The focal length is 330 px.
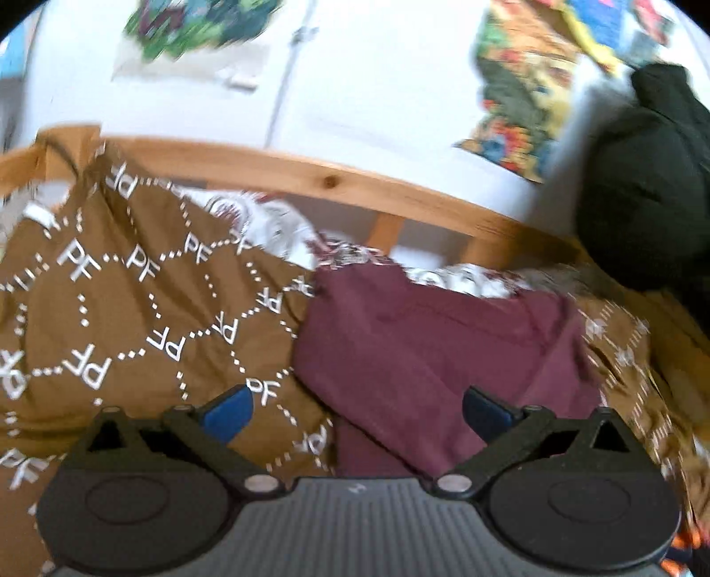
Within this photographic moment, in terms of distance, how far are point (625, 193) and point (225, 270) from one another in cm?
51.1

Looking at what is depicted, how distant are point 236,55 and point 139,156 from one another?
20.5 centimetres

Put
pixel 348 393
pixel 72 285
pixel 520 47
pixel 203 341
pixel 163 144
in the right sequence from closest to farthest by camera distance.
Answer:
1. pixel 72 285
2. pixel 203 341
3. pixel 348 393
4. pixel 163 144
5. pixel 520 47

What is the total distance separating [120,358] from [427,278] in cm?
43.8

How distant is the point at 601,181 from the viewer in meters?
0.34

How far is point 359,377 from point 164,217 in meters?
0.24

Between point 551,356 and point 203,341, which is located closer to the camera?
point 203,341

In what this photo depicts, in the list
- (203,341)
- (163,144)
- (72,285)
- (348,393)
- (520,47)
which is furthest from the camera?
(520,47)

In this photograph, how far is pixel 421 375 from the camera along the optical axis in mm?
357

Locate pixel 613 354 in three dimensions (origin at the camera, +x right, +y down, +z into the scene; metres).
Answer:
(0.409, 0.070, 0.410)

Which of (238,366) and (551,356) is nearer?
(238,366)

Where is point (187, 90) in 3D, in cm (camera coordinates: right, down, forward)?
(-25.4, -33.0, 36.6)

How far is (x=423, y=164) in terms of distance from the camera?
0.52 metres

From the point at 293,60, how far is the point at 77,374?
18.93 inches

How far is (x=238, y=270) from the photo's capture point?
334 mm

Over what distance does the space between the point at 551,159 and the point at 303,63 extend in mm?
517

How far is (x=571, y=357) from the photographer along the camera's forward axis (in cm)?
41.0

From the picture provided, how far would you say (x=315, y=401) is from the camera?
30.7cm

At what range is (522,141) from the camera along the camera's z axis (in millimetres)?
525

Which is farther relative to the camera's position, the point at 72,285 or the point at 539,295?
the point at 539,295

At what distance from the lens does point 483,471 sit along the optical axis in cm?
6.4

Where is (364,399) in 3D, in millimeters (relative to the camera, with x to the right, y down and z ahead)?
(7, 85, 311)

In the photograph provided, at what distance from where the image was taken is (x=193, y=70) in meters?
0.35
